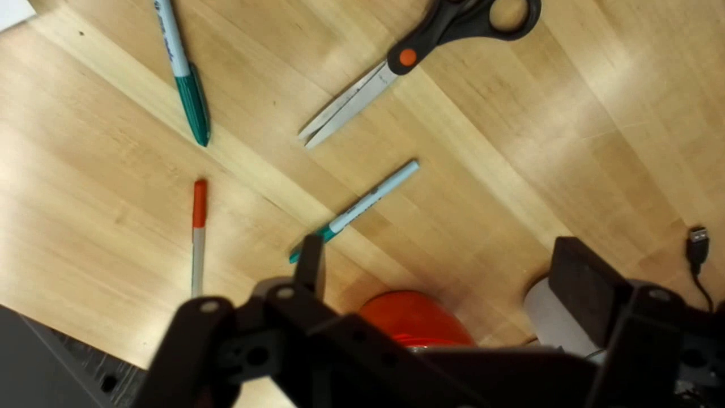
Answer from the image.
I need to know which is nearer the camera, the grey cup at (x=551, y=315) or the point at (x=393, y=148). The point at (x=393, y=148)
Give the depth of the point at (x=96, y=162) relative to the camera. 31.6 centimeters
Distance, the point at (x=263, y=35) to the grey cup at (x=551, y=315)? 33.1 centimeters
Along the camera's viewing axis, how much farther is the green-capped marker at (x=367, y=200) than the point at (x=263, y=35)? 6.5 centimeters
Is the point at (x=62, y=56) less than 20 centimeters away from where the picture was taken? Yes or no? No
